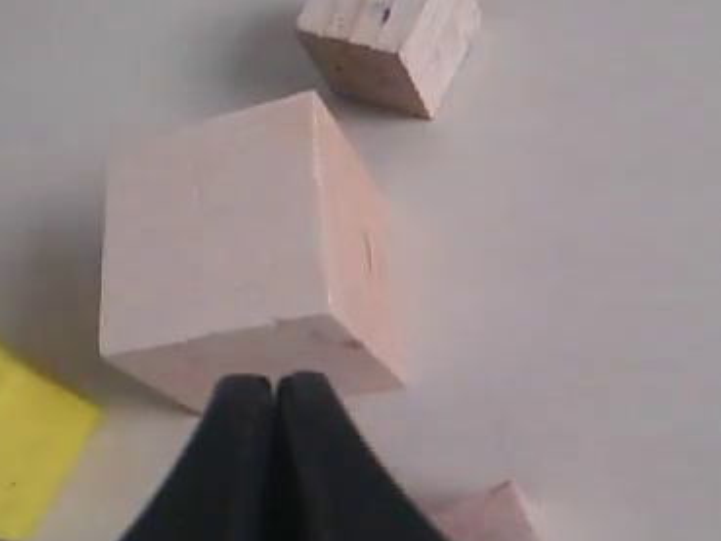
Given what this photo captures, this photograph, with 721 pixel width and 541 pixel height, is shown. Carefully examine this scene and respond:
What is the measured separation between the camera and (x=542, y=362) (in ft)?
1.125

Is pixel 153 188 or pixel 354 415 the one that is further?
pixel 354 415

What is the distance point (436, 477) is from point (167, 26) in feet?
0.845

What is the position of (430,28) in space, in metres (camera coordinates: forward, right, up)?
(0.363, 0.027, 0.092)

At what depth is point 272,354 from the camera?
313 millimetres

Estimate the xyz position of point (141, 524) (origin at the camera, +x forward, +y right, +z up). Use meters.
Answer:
(0.084, -0.019, -0.022)

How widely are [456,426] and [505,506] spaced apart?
58mm

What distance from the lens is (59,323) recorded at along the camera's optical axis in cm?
41.7

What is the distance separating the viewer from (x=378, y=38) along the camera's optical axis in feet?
1.164

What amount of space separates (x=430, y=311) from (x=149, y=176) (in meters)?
0.115

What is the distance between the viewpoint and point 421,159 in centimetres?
38.9

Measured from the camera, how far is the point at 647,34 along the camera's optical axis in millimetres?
376

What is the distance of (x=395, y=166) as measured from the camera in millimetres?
391

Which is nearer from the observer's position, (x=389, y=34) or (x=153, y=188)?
(x=153, y=188)

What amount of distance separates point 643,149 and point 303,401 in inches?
11.02

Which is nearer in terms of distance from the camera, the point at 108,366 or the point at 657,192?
the point at 657,192

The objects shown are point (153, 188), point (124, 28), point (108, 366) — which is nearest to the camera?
point (153, 188)

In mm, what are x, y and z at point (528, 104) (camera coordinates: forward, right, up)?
(381, 65, 65)

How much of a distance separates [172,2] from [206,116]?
0.249ft

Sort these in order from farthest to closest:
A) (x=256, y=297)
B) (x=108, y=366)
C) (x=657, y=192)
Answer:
(x=108, y=366) → (x=657, y=192) → (x=256, y=297)

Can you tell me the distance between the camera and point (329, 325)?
0.292 m

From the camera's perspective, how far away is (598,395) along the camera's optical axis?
333 millimetres

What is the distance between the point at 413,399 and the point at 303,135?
106 millimetres
